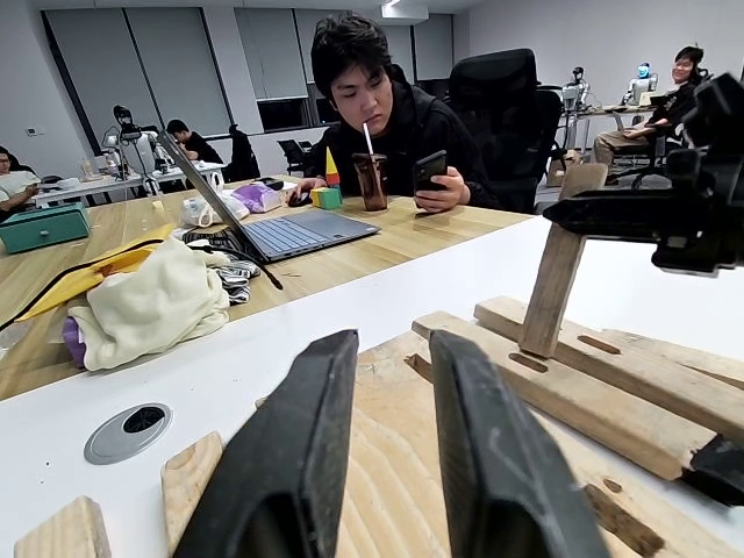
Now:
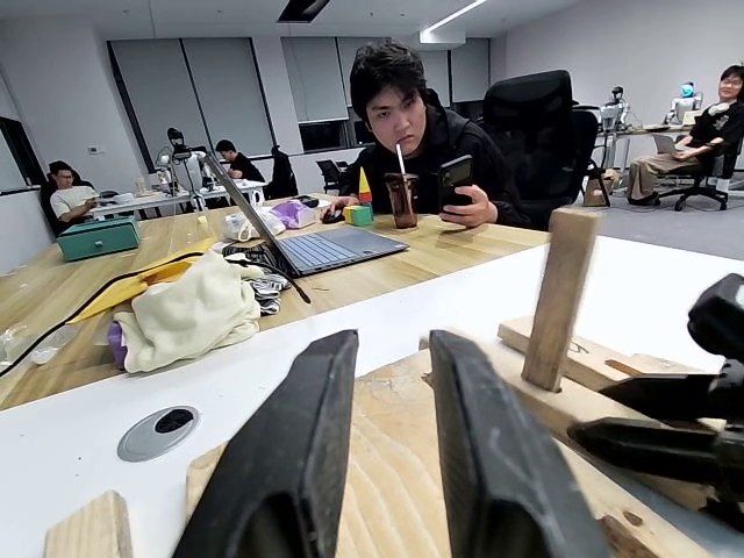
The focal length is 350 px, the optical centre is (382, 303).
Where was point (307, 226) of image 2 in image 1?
[272, 209]
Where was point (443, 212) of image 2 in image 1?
[416, 196]
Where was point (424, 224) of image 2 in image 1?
[395, 207]
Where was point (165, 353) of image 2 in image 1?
[128, 349]
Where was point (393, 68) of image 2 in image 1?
[357, 43]
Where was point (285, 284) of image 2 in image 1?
[253, 271]
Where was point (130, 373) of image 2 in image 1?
[91, 371]
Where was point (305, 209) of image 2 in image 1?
[269, 192]
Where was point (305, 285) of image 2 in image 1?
[274, 271]
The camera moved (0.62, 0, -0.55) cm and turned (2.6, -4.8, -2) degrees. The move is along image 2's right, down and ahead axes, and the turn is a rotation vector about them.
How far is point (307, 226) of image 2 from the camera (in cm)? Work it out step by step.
Match in image 1: (272, 209)
Lens distortion: small
With the camera's turn undone = (272, 209) rotated by (-2.6, 4.8, 2) degrees = (307, 225)
Parallax in y = 225 - 226 = -1 px, too small to triangulate
Depth: about 101.0 cm
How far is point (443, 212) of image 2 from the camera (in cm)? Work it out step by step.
Match in image 1: (416, 196)
Lens distortion: small
With the camera's turn undone = (416, 196) rotated by (-2.6, 4.8, 2) degrees = (449, 214)
Parallax in x = 449 - 443 = 6 px, too small to triangulate
Depth: about 75.4 cm
